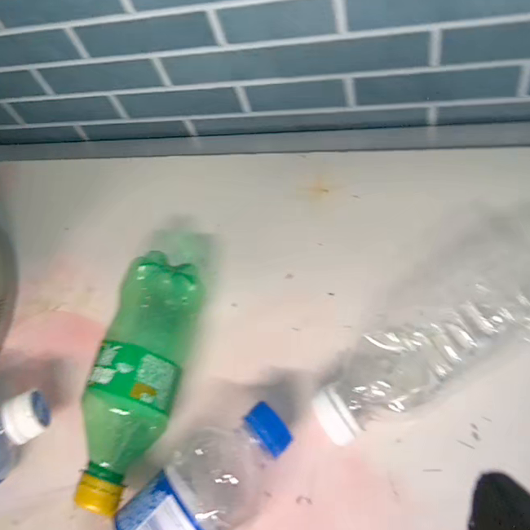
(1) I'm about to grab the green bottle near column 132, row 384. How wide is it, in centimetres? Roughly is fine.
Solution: 6 cm.
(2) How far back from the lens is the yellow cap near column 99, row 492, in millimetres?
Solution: 346 mm.
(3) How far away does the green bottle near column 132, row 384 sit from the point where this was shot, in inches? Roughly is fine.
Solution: 14 in.
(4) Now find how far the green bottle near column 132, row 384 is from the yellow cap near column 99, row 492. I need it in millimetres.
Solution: 64 mm.
